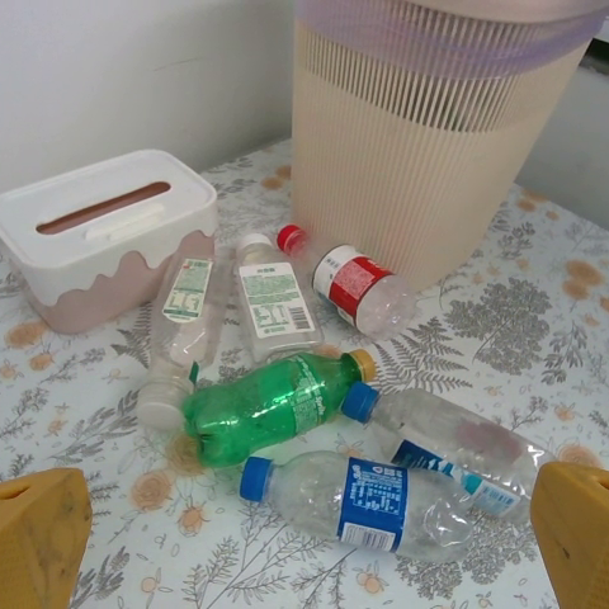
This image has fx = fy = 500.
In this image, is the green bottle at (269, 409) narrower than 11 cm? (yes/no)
yes
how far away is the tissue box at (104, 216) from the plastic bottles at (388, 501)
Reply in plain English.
33.9 cm
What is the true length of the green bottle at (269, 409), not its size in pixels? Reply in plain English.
It comes to about 16.1 cm.
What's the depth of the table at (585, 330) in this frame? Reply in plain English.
Depth: 54.1 cm.
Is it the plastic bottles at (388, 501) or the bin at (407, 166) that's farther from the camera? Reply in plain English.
The bin is further away.
